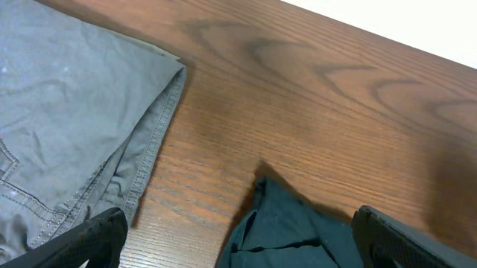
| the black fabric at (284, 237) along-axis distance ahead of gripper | 0.14 m |
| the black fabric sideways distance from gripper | Right 0.05 m |
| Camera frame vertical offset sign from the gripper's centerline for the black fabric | Down |
